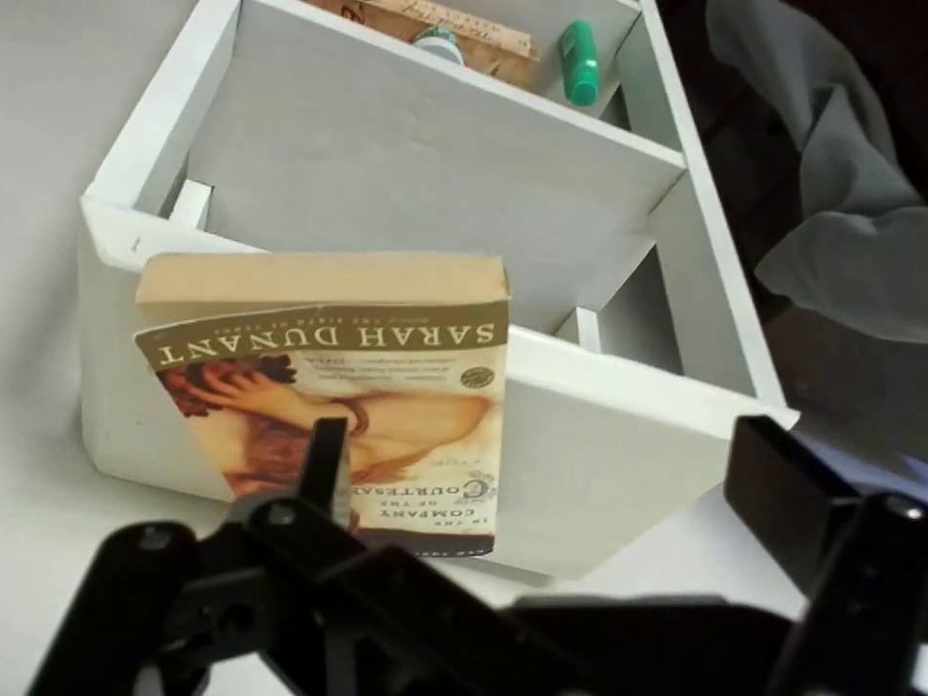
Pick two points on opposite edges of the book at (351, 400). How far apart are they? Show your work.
True size ≈ 13.2 cm
Edge pixels: (164, 392), (502, 408)
Size in pixels = √((502 - 164)² + (408 - 392)²) = 338 px
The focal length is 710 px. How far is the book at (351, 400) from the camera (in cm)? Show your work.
Depth = focal length × true size / size in pixels = 710 × 13.2 / 338 = 27.7 cm
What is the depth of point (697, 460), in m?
0.334
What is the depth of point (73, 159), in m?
0.546
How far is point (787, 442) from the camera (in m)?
0.141
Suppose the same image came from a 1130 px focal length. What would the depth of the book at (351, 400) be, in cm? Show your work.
Depth = focal length × true size / size in pixels = 1130 × 13.2 / 338 = 44.1 cm
